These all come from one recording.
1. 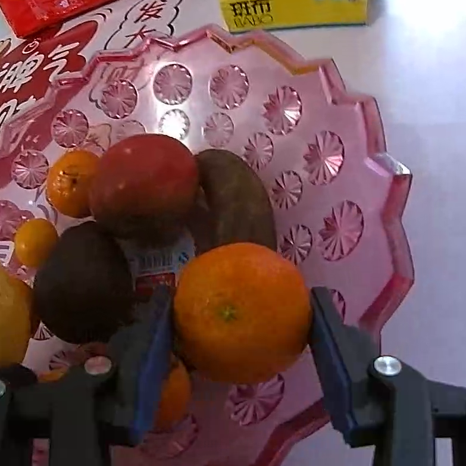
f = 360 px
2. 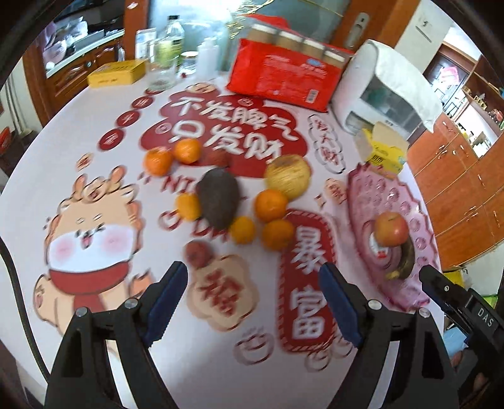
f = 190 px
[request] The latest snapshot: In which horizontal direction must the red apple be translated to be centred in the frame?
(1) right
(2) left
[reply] (2)
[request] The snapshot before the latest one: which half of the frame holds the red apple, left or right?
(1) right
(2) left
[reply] (2)
